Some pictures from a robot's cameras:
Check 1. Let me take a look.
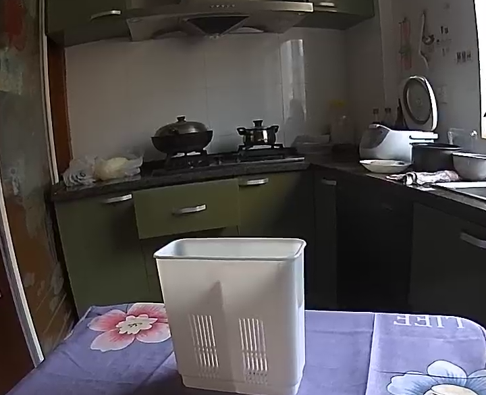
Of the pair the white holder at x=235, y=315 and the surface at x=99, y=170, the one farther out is the surface at x=99, y=170.
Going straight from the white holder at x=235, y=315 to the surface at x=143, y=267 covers 1.7 m.
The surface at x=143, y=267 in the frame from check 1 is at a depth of 2.0 m.
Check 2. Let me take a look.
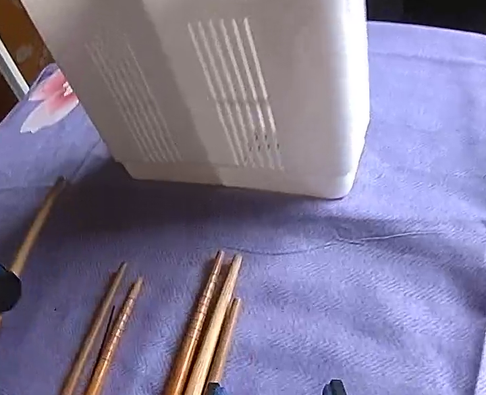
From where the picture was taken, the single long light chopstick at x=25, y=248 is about 0.2 m away.
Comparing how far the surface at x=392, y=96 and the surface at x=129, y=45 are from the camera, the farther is the surface at x=392, y=96.
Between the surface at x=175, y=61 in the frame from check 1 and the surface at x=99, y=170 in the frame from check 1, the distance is 0.8 m.
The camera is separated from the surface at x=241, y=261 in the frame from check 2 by 0.2 m.
